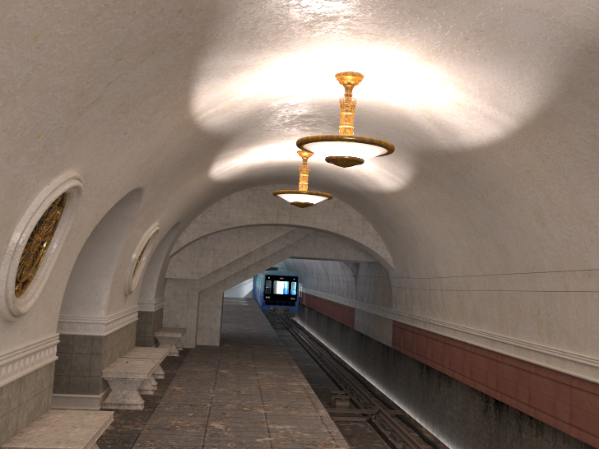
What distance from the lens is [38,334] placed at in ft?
21.8

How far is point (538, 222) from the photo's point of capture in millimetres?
8368

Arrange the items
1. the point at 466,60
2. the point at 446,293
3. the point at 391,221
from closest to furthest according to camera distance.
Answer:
the point at 466,60
the point at 446,293
the point at 391,221

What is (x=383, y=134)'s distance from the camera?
984cm

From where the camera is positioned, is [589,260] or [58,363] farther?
[58,363]

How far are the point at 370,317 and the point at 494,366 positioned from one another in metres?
10.1

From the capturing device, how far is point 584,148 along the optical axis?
6440mm

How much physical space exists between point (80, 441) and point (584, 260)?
5.24 meters

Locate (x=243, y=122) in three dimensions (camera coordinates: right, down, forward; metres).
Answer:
(-0.69, -1.26, 9.07)

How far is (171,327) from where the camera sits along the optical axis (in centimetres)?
1777

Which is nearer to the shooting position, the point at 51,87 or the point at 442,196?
the point at 51,87

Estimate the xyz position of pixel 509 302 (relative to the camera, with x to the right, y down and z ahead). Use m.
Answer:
(2.95, 1.09, 10.11)

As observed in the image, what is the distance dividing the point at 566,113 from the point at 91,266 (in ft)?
21.5

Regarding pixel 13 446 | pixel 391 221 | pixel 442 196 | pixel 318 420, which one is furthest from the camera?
pixel 391 221

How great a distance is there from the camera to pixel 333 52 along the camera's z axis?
6666 mm

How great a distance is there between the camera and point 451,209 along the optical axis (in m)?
11.0

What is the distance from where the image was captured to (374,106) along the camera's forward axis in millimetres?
8606

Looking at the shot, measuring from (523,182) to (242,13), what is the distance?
4.25 m

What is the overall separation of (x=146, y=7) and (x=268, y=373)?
1083 cm

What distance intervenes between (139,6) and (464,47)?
2.97 metres

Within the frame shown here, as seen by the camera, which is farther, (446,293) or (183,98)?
(446,293)

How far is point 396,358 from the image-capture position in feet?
58.0

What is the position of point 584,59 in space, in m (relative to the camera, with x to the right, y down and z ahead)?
(2.12, -1.23, 5.29)
